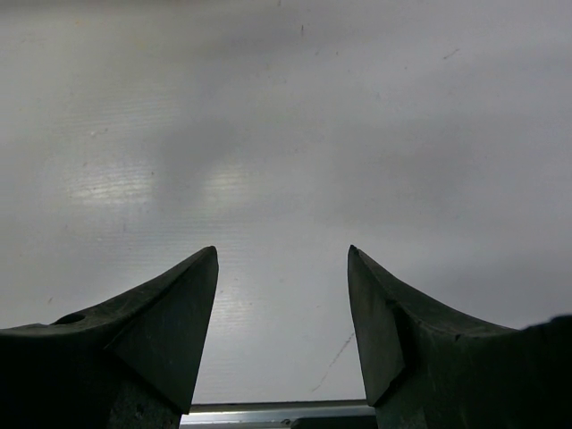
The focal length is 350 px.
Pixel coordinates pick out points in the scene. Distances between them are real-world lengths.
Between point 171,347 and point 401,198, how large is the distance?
0.946 feet

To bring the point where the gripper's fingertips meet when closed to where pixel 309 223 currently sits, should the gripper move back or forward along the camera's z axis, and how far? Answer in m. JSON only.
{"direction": "forward", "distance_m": 0.198}

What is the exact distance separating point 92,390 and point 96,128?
14.39 inches

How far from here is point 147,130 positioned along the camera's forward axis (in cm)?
35.9

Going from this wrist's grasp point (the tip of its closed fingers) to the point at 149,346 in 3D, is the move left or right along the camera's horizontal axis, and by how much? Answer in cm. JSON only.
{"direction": "left", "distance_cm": 2.9}

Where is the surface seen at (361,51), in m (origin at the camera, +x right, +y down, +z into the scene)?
(0.068, -0.161, 0.349)

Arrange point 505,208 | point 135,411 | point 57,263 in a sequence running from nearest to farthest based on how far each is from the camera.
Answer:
point 135,411
point 505,208
point 57,263

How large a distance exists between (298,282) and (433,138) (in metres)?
0.195

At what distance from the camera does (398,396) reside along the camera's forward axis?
7.7 centimetres

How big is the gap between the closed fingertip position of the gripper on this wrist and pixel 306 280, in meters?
0.203

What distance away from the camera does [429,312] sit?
0.081m

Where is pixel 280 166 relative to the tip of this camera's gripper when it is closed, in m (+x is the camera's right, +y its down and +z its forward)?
(-0.008, -0.064, 0.201)

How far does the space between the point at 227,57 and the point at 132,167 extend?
149mm

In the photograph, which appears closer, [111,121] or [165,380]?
[165,380]

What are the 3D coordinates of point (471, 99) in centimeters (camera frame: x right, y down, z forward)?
(17.5, -11.1, 34.2)

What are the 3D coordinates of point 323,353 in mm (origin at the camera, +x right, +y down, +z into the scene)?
(30, 138, 343)

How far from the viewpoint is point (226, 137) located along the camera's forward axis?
355 mm

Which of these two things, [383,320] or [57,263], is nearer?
[383,320]

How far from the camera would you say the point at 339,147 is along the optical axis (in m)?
0.348

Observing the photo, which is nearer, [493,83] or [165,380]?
[165,380]

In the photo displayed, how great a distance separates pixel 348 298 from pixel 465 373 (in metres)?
0.300

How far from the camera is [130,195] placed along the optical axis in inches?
14.12

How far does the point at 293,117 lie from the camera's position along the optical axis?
0.351 meters

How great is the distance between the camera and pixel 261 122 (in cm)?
35.3

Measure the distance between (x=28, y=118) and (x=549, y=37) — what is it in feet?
1.760

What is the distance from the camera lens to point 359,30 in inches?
13.79

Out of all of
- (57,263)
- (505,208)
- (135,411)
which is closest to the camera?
(135,411)
